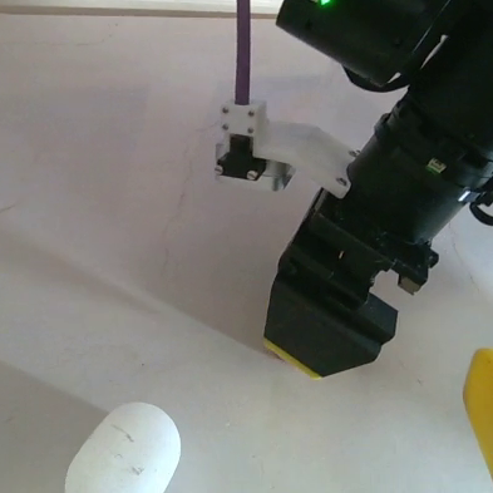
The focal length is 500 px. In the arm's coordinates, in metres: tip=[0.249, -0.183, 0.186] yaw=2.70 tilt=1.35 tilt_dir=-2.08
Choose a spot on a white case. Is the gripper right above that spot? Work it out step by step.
White case: pixel (124, 453)
Spot straight below the gripper: below the picture
Error right in the picture: about 0.001 m
Error up in the picture: about 0.045 m
Picture right, in the arm's axes = (cos(yaw), sin(yaw)) = (cos(2.70), sin(2.70)) = (-0.904, 0.427)
Picture up, in the arm's axes = (-sin(yaw), cos(yaw)) = (-0.427, -0.904)
Move = error right * picture right + error up * picture up = 0.001 * (-0.904, 0.427) + 0.045 * (-0.427, -0.904) = (-0.020, -0.040) m
Target = tip + move = (0.249, -0.183) + (-0.020, -0.040) = (0.229, -0.223) m
Distance to move = sqrt((-0.020)^2 + (-0.040)^2) = 0.045 m
Lined up (within 0.02 m)? 0.045 >= 0.02, so no
